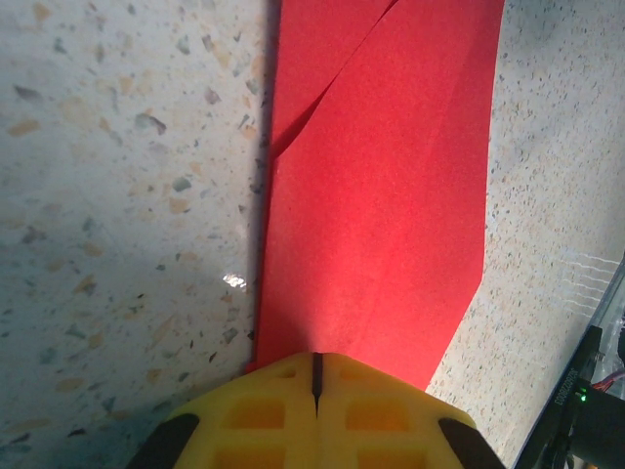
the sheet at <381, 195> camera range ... 10.0 cm
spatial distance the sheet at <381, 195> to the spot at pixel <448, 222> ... 4.1 cm
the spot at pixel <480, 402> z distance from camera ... 19.7 cm
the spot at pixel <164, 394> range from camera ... 6.9 cm
